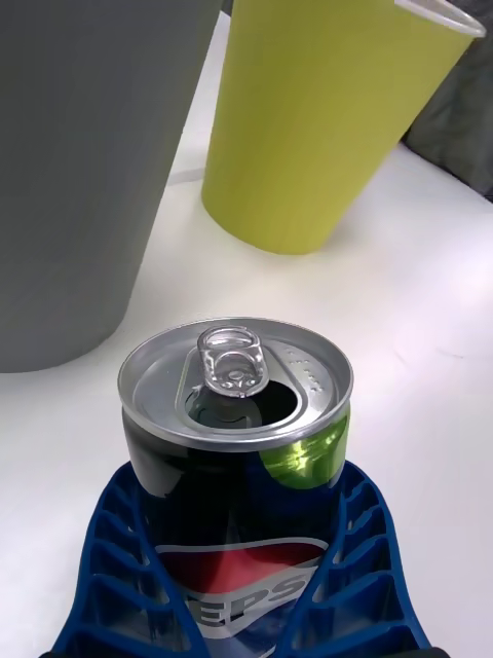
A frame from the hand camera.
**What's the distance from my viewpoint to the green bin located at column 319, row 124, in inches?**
12.5

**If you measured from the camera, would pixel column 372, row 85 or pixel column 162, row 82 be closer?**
pixel column 162, row 82

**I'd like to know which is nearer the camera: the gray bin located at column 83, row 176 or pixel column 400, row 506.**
gray bin located at column 83, row 176

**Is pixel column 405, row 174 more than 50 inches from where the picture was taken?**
Nope.

